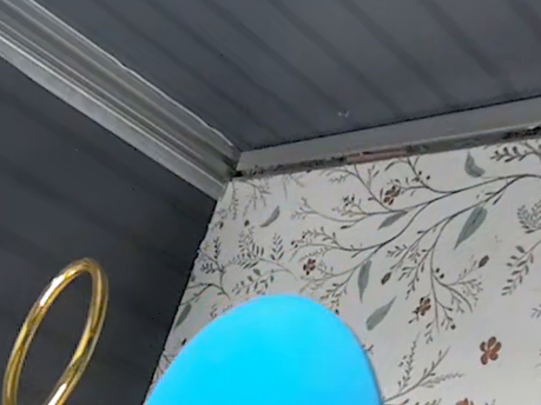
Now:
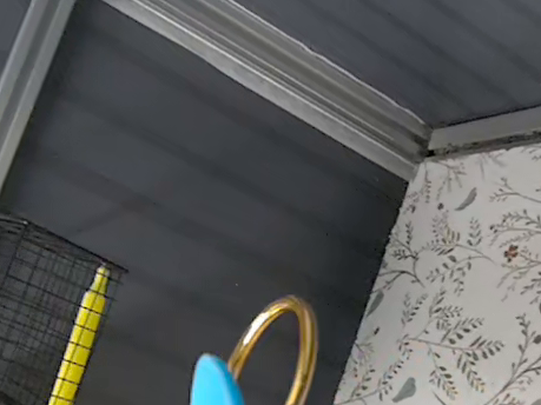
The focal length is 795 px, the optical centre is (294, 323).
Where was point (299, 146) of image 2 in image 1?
[109, 159]
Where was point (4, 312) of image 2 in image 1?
out of view
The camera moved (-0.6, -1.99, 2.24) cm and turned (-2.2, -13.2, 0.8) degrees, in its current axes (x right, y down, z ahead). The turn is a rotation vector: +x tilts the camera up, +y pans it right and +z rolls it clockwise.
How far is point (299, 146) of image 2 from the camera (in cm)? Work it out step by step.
In image 1: (109, 159)
Lens distortion: small, but non-square pixels can throw off triangulation
Depth by eye ≈ 81.3 cm
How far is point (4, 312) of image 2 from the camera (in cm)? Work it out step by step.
In image 1: out of view, so can't triangulate
Depth by eye ≈ 67.9 cm
